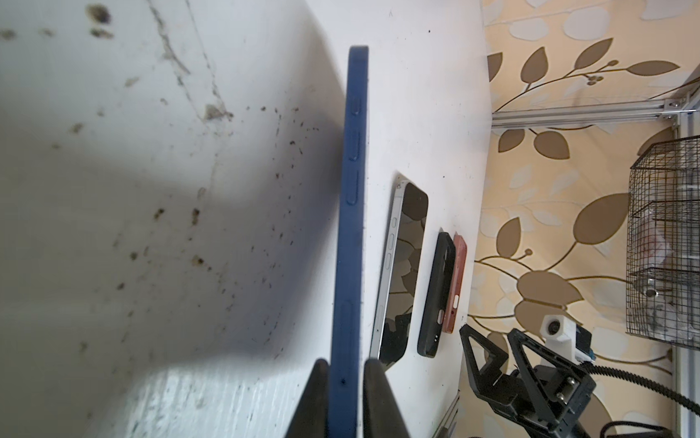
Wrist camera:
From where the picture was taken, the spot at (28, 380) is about 6.1 cm away.
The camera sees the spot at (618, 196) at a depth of 68.5 cm.
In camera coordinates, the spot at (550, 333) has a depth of 37.3 cm.
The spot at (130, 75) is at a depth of 7.1 cm.
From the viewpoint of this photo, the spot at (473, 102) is 50.5 cm away.
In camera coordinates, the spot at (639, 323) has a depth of 54.3 cm.
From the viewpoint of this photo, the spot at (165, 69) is 7.8 cm away.
